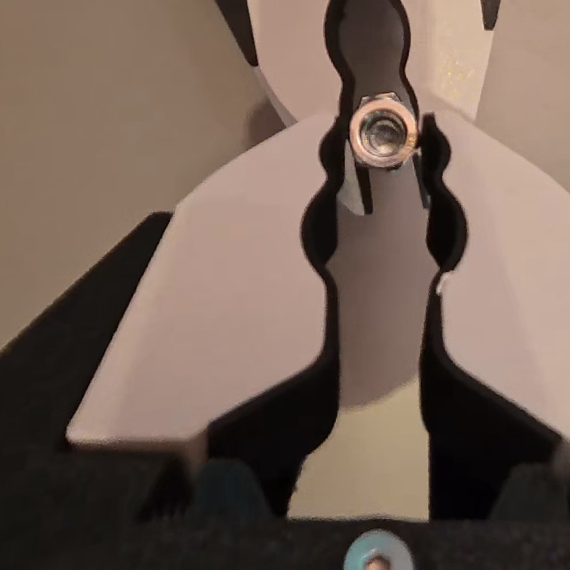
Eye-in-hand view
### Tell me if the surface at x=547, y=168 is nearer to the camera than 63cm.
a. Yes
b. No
a. Yes

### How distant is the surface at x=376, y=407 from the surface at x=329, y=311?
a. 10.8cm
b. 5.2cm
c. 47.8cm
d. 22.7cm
d. 22.7cm

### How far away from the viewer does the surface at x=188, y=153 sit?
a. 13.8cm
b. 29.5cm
b. 29.5cm

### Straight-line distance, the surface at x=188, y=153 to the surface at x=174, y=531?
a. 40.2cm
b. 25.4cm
b. 25.4cm

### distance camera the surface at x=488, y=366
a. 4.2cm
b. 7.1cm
b. 7.1cm

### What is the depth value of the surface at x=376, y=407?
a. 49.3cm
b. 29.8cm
b. 29.8cm

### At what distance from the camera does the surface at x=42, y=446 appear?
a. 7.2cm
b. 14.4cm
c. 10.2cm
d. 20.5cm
a. 7.2cm

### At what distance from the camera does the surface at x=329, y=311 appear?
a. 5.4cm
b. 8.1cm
b. 8.1cm

